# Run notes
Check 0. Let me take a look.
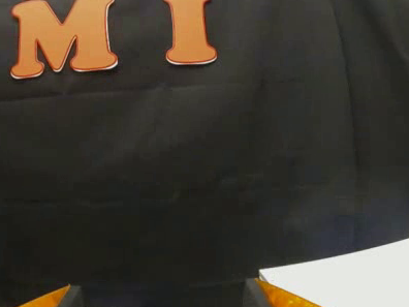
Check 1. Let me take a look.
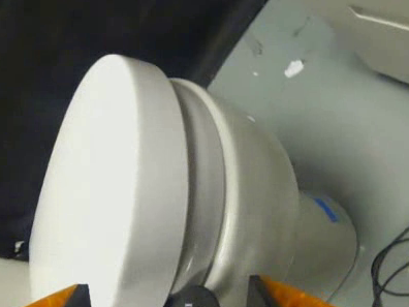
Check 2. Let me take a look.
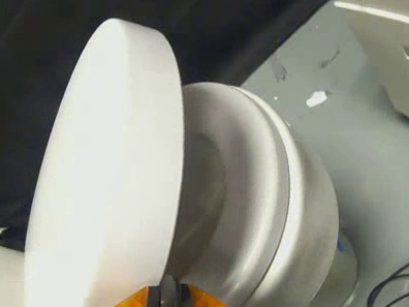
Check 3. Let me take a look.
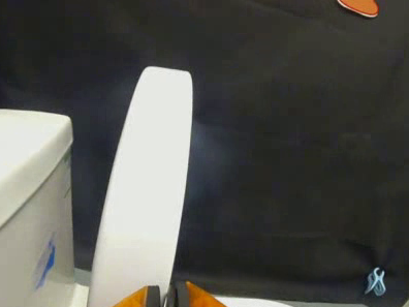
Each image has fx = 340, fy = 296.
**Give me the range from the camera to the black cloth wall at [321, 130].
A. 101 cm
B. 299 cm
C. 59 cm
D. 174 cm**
A

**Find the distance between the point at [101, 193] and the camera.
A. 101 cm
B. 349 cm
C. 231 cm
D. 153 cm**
A

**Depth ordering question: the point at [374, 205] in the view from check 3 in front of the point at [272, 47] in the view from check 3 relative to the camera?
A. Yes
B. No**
B

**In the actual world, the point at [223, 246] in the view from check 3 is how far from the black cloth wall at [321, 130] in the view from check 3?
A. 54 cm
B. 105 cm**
A

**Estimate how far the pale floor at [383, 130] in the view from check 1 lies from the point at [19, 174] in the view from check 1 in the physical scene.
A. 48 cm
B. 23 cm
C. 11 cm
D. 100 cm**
D

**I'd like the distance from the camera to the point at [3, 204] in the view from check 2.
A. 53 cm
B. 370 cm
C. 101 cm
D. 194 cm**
C

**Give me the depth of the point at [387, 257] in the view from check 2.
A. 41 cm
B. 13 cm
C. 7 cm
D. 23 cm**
A

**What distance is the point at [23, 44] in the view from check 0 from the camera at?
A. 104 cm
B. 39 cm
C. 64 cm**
A

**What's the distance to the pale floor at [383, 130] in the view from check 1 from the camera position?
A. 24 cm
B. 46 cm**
B

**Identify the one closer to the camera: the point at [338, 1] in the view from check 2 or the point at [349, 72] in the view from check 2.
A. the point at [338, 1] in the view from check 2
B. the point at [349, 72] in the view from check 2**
A

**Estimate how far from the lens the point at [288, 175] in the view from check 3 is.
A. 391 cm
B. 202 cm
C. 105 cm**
C

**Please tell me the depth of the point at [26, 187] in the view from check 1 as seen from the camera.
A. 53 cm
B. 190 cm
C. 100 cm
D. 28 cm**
C

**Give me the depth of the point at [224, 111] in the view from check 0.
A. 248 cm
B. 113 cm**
B

